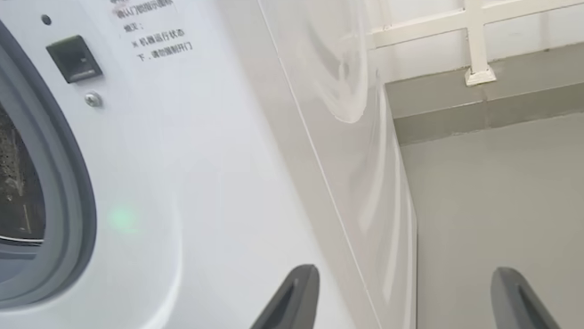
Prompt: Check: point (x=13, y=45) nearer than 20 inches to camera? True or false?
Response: true

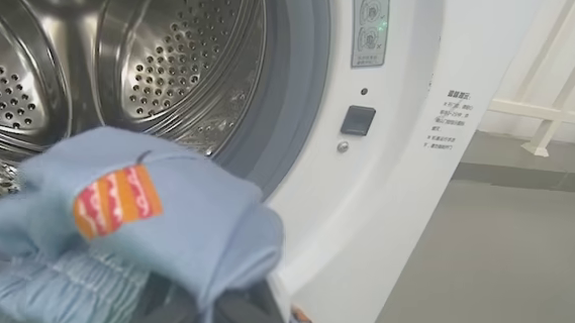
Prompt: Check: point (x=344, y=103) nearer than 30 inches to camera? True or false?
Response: true

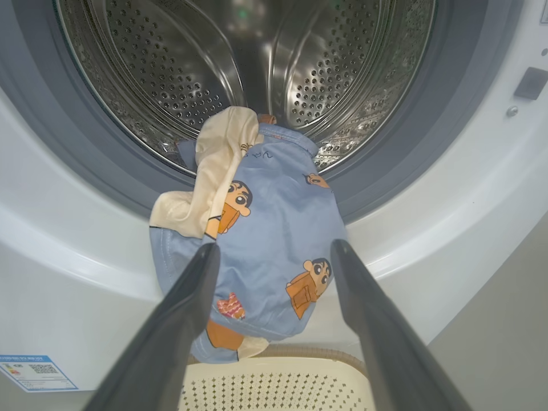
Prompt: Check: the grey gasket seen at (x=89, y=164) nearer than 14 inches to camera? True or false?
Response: true

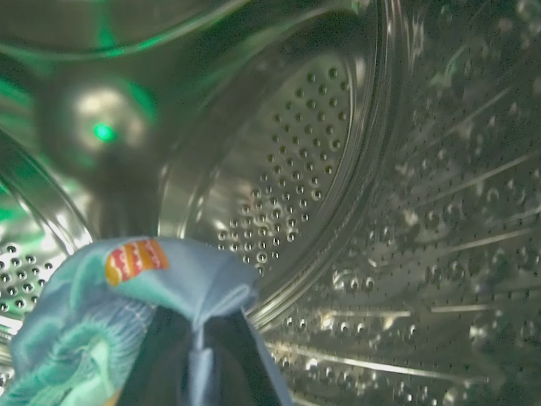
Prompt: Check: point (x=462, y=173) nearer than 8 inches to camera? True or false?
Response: false

